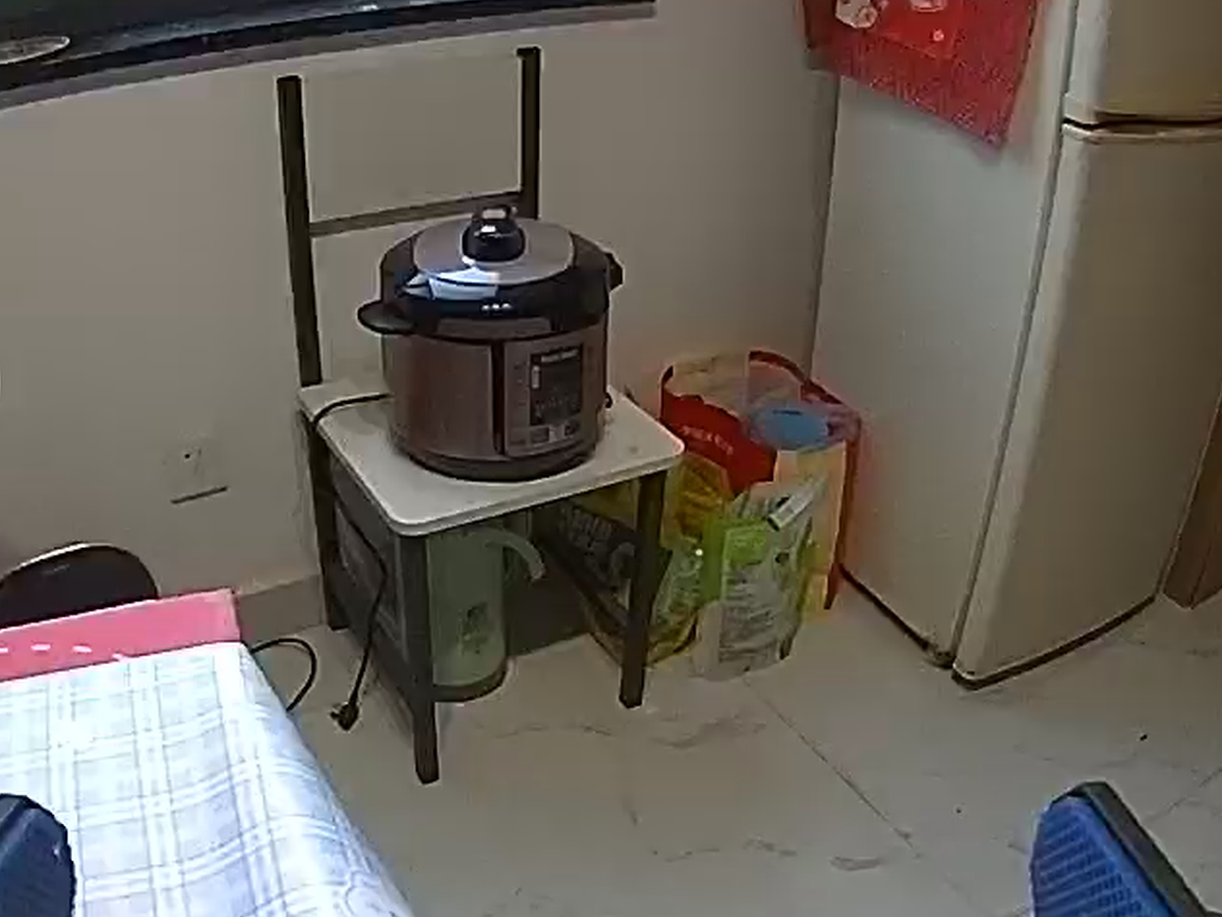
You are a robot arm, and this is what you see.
Determine if the cream fridge @ 1093,178 sits right or left of the pressure cooker in the picture.
Right

Taking the cream fridge @ 1093,178 as the starting point, is the pressure cooker up or down in the frame?
Down

Is the pressure cooker too wide to grasp if the fingers open to 50 cm?
No

